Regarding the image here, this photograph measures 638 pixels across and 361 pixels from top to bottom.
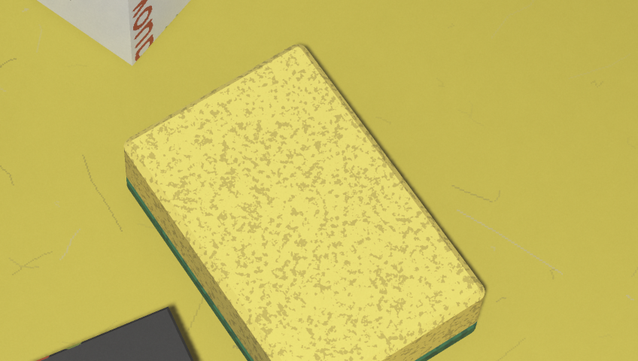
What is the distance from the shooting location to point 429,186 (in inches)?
27.44

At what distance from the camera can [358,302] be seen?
651 millimetres

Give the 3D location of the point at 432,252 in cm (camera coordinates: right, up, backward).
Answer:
(3.1, -2.0, -65.8)

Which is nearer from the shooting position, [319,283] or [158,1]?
[319,283]

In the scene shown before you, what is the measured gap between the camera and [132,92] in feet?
2.316

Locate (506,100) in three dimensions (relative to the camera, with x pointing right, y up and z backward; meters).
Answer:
(0.055, 0.024, -0.710)

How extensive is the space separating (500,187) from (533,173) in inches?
0.42

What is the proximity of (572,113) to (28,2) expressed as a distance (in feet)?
0.541

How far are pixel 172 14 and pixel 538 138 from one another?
11.4cm

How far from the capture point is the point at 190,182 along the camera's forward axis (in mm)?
664

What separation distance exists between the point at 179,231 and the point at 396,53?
97 millimetres

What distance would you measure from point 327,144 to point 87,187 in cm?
7.3

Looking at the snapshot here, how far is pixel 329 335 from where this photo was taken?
64.6 centimetres

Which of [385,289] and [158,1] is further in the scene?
[158,1]

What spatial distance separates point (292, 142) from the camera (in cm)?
67.0

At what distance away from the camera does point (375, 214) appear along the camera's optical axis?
66.2cm

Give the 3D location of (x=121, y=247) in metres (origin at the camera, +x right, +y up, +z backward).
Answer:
(-0.056, -0.019, -0.685)

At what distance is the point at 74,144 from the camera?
69.8 cm

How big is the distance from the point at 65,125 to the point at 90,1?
3.8 centimetres

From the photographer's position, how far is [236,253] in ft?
2.150
